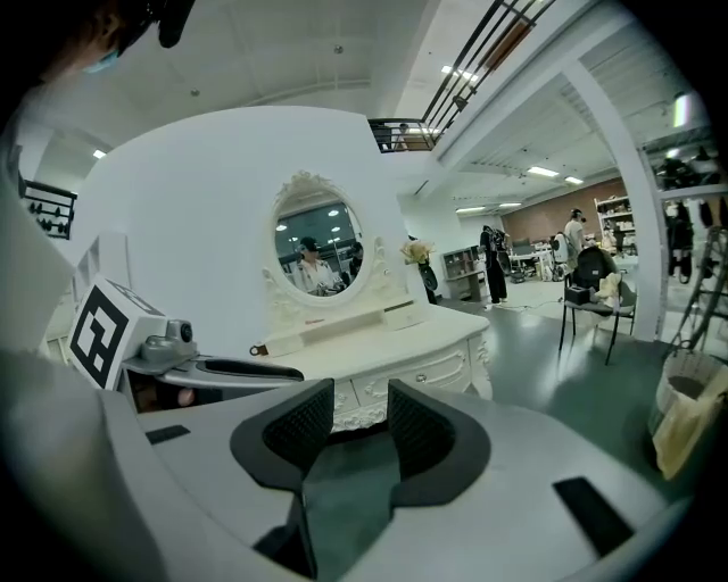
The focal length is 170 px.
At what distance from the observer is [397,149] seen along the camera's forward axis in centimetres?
237.9

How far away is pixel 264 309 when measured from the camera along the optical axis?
80.0 cm

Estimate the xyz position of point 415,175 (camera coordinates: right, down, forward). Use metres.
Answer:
(0.907, -2.001, 2.465)

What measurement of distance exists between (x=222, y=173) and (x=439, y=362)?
1.370m

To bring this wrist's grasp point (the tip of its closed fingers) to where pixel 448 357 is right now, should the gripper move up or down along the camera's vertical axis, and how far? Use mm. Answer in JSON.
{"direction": "down", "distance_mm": 141}

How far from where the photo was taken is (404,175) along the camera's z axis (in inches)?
93.58

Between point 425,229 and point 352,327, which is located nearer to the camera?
point 352,327

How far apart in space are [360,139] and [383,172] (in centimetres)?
26.6

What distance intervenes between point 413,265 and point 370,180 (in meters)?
0.527

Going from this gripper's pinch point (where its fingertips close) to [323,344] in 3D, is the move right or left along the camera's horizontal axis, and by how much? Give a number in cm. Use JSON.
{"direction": "left", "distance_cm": 16.2}

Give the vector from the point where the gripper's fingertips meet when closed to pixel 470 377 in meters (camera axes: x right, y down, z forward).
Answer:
(0.395, 0.245, 0.410)

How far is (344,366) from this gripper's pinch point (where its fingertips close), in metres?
0.430

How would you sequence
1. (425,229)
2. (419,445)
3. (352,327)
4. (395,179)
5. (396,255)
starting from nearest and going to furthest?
(419,445) → (352,327) → (396,255) → (395,179) → (425,229)

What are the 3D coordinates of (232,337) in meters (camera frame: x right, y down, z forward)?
(-0.693, 0.228, 0.781)

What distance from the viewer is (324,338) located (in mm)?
794

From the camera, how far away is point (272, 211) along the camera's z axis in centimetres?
75.2

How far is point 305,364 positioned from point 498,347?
1908 millimetres

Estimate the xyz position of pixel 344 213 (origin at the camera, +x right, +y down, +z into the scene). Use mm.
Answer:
(-93, -434, 855)

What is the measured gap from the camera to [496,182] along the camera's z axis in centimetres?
299.6

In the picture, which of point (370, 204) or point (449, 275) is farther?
point (449, 275)

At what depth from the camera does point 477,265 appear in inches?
145.72

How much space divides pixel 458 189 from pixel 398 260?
4044mm

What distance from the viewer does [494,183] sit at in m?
3.058

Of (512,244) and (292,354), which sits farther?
(512,244)

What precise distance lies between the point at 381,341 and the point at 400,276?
427 millimetres

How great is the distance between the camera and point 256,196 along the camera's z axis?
0.737 metres

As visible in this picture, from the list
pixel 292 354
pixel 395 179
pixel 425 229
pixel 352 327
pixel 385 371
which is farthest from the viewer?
pixel 425 229
